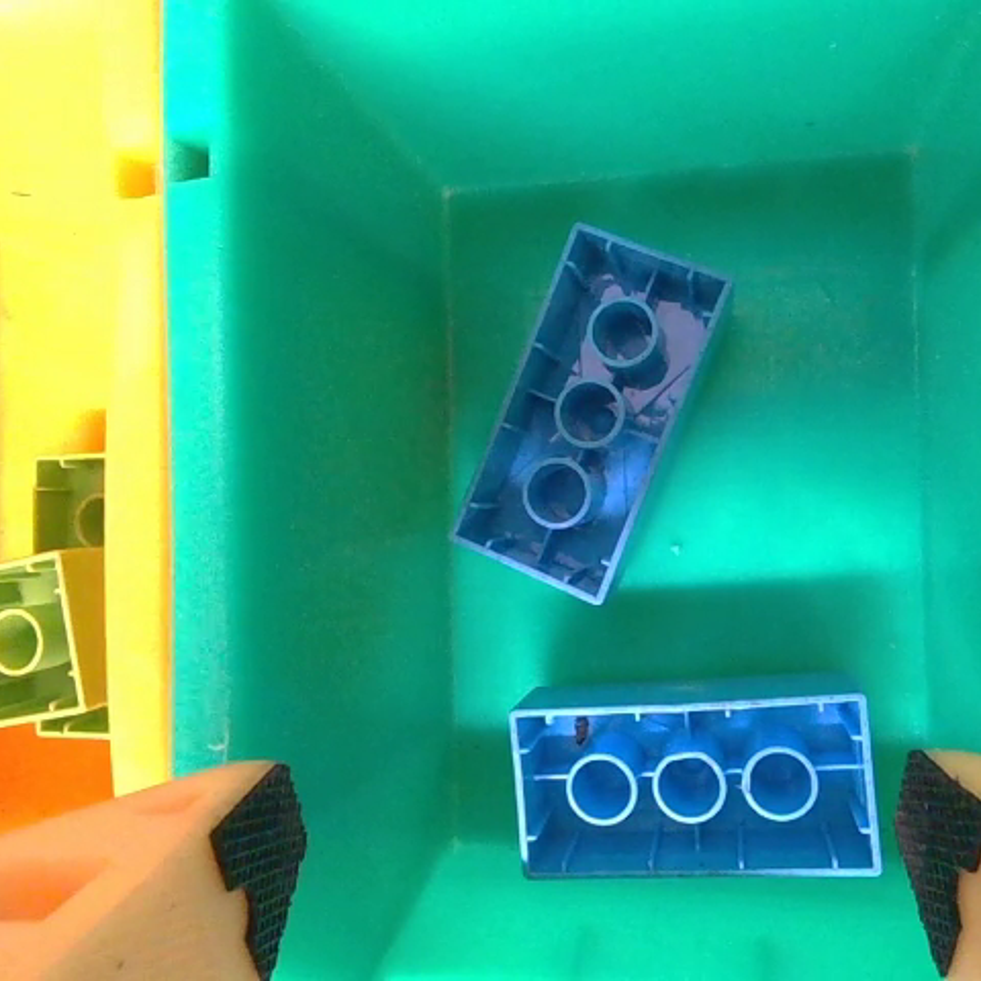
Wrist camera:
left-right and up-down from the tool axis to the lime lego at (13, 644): 5 in to the left; 1 in down
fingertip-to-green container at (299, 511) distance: 2 in
